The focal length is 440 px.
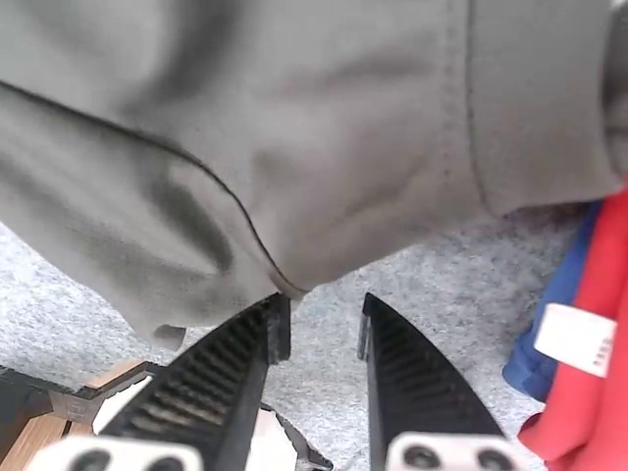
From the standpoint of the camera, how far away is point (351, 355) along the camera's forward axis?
7.22 inches

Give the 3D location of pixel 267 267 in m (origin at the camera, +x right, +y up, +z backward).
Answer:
(-0.019, -0.011, -0.150)

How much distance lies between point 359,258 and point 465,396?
0.06 metres

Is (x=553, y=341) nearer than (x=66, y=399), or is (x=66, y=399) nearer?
(x=553, y=341)

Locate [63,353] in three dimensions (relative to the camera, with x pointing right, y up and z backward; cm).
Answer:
(-12.9, -5.8, -22.0)

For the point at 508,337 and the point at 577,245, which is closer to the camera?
the point at 577,245

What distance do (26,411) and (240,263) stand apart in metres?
0.19

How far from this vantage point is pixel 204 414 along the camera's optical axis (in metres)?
0.09

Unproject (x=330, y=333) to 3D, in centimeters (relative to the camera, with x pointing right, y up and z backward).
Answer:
(0.3, -3.9, -17.6)

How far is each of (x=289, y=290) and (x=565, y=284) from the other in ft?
0.27

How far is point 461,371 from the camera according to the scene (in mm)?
180

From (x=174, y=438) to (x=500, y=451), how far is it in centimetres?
5.7

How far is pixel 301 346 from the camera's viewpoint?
184 mm

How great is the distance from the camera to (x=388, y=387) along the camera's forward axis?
94 millimetres

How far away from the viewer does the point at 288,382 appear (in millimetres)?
203

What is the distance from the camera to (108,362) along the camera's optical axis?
219 mm

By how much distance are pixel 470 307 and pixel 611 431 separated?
0.187ft

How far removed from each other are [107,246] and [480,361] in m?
0.15

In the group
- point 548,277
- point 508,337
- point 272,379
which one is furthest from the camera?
point 272,379

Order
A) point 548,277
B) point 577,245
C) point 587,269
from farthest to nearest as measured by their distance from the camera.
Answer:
point 548,277
point 577,245
point 587,269

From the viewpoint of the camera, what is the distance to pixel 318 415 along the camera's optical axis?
0.22m

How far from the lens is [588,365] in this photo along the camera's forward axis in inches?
3.92

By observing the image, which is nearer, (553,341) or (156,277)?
(553,341)
